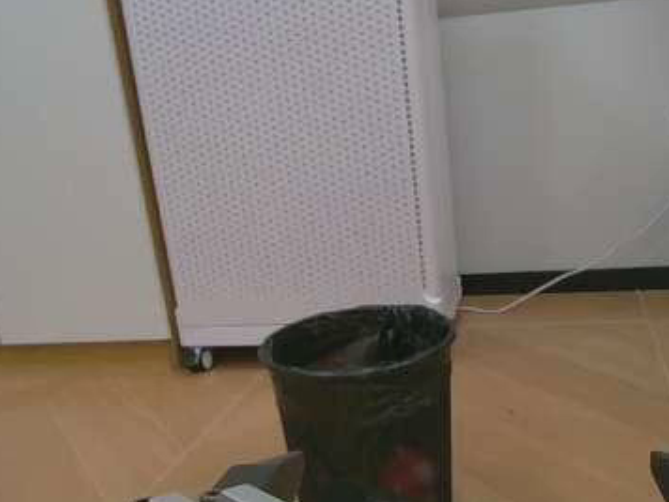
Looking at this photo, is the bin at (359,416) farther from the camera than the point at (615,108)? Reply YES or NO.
NO
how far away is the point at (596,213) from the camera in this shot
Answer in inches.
Depth: 69.4 inches.
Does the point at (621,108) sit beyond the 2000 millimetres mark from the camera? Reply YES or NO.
NO
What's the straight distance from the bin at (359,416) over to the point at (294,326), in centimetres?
Roughly 20.3 centimetres.
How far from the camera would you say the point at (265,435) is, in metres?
Maybe 1.261 metres.
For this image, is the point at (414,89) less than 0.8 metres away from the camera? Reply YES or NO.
NO
